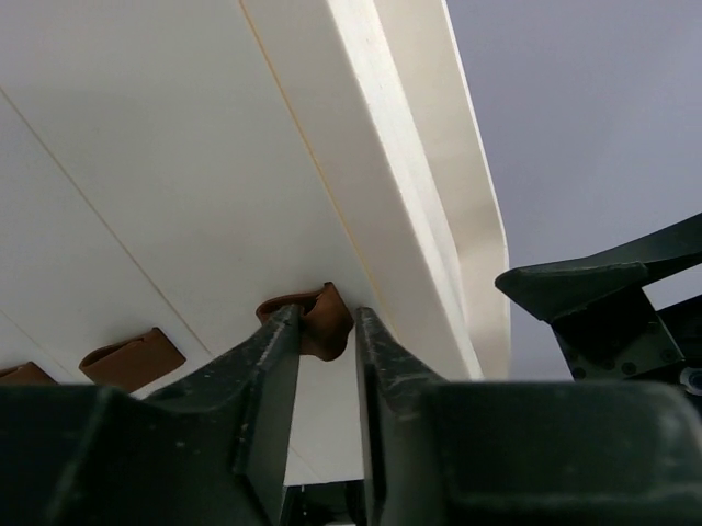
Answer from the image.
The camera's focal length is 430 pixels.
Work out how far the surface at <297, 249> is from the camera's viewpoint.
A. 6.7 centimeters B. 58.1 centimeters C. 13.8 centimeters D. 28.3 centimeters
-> C. 13.8 centimeters
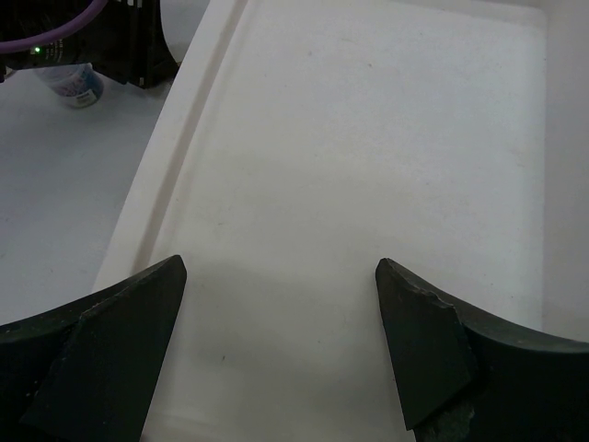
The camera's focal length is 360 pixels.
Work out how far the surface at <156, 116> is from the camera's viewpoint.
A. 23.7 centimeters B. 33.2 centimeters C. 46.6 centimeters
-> C. 46.6 centimeters
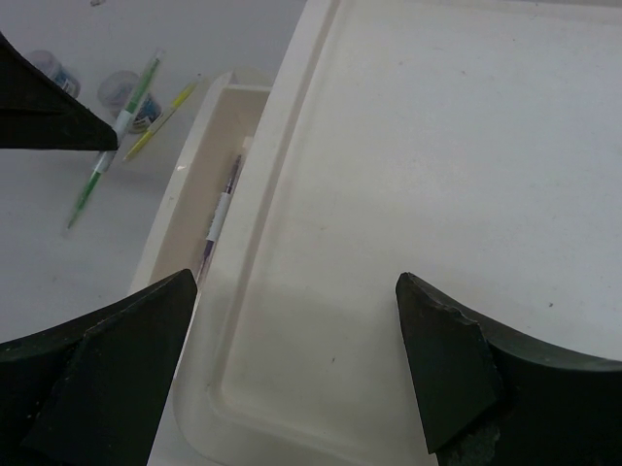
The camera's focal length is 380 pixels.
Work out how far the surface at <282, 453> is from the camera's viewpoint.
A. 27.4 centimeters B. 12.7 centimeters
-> B. 12.7 centimeters
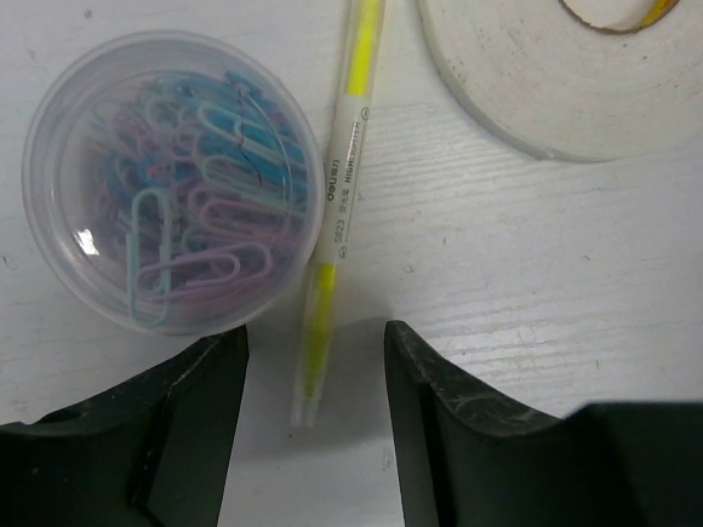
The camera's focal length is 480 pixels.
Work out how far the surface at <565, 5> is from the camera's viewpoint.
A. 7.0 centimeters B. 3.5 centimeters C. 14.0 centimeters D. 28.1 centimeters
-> C. 14.0 centimeters
